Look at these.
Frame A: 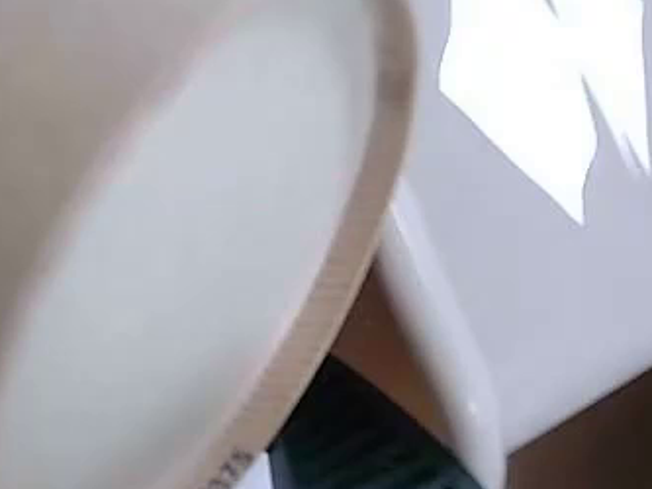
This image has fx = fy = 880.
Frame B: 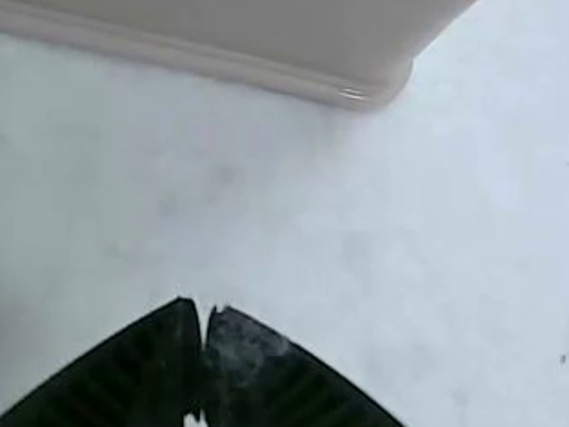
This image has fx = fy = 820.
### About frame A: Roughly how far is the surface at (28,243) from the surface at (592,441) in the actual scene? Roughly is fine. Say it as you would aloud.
fifteen centimetres

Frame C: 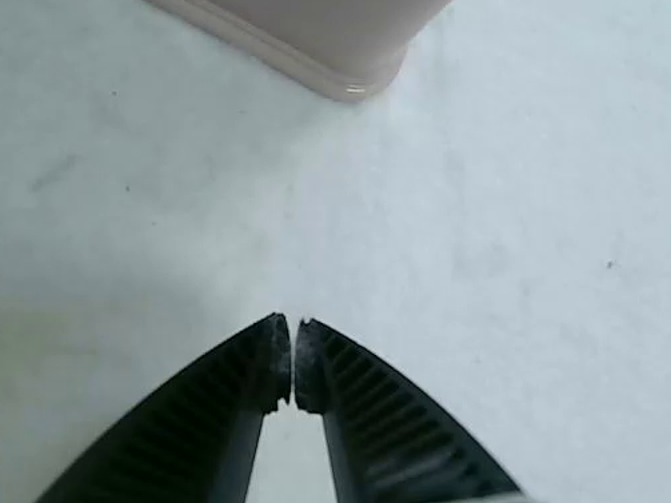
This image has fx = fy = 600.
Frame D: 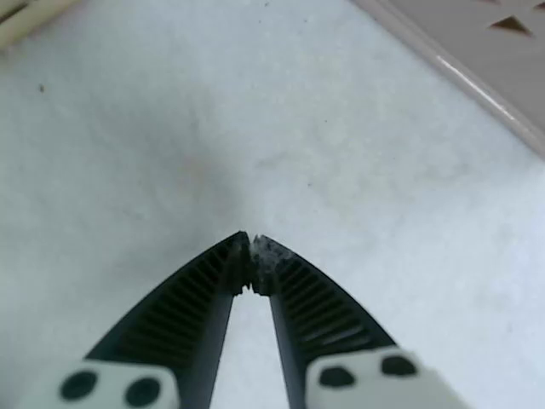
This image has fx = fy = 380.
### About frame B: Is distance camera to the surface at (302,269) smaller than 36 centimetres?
yep

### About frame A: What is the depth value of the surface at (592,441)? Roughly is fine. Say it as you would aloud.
eighteen centimetres

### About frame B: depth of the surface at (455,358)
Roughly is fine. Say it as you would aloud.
twenty centimetres

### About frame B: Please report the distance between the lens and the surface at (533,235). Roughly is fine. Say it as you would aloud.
twenty-three centimetres

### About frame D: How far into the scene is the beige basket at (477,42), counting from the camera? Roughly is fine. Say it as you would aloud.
fourteen centimetres

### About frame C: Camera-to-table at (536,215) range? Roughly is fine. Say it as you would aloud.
twenty centimetres

